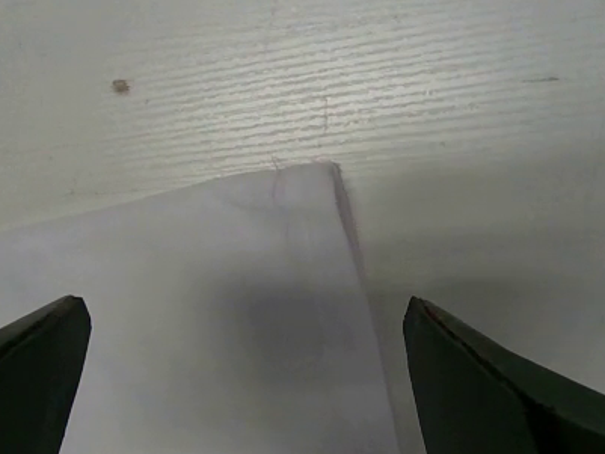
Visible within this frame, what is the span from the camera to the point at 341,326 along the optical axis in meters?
0.21

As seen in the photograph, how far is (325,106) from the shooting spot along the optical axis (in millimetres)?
202

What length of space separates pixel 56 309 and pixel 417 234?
0.12 meters

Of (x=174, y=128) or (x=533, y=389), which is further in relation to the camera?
(x=174, y=128)

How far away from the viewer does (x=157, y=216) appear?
0.22 meters

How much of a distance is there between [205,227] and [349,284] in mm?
55

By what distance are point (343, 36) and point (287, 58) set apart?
20 mm

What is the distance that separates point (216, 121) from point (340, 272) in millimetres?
69

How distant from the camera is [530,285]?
0.20 metres

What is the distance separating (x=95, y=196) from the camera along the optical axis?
0.22 meters

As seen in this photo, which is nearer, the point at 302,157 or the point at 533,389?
the point at 533,389

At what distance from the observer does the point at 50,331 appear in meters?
0.12

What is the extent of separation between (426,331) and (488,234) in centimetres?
7.7

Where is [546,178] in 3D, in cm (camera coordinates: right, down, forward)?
(7.8, -1.5, 19.4)

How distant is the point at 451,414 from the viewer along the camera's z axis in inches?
4.49

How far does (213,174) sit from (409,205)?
69 millimetres

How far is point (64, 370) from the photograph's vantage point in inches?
5.07

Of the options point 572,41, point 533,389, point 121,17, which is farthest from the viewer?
point 121,17

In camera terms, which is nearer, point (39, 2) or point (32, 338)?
point (32, 338)

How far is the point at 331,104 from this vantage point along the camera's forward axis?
0.20 metres

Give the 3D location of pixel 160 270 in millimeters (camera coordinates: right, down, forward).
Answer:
(-53, 16, 219)

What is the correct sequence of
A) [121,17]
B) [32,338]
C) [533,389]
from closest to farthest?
[533,389], [32,338], [121,17]

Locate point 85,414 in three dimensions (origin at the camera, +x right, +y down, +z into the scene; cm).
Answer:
(-8.8, 7.6, 23.1)
